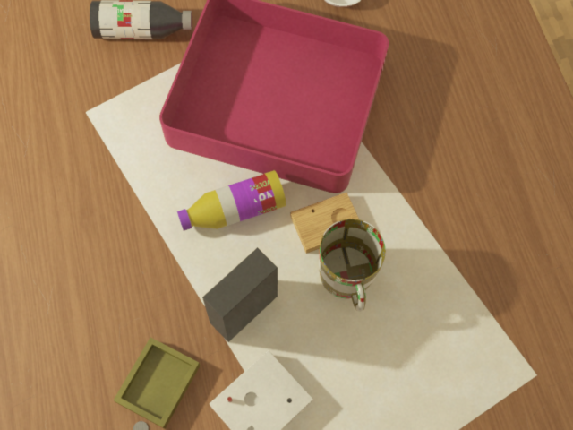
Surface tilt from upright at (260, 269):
90 deg
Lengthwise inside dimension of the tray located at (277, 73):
11.2 in
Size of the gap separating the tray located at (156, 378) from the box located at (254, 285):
1.9 in
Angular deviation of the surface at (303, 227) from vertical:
89 deg
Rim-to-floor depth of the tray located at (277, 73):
2.3 in
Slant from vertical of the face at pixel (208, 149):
0 deg
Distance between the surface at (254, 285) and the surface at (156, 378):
8.1 in
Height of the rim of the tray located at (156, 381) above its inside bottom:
0.5 in
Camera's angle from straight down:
22 deg
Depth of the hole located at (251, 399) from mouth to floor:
0.3 in
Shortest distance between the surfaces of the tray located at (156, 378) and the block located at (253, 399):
1.5 in
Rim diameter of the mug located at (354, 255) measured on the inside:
3.3 in
